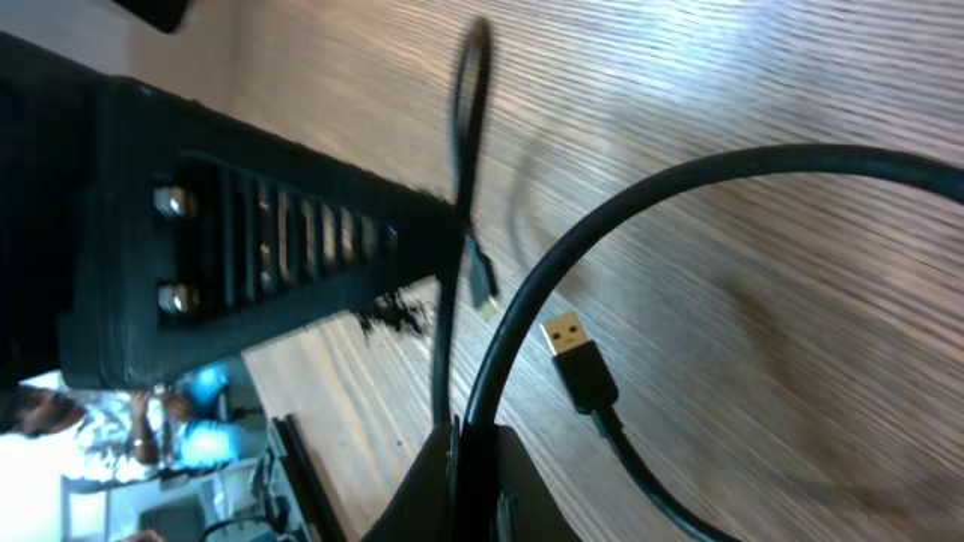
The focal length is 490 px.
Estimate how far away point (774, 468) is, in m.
0.15
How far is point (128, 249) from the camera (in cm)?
9.6
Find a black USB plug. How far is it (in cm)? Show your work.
Pixel: (580, 363)
Edge pixels: (558, 317), (602, 410)
Apparent size = sqrt((602 - 558)**2 + (410 - 317)**2) = 103 px
Physical size ~ 2.5 cm
Depth = focal length * physical size / apparent size = 490 * 2.5 / 103 = 11.9 cm
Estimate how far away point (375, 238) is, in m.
0.11
